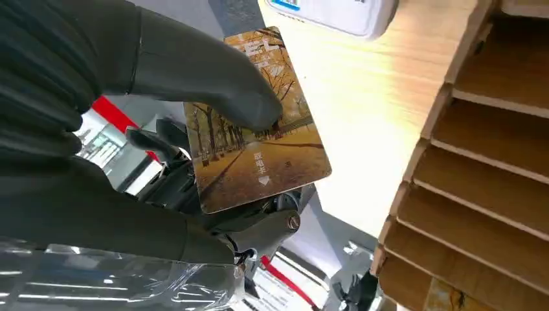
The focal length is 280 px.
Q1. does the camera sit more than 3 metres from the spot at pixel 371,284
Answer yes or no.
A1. No

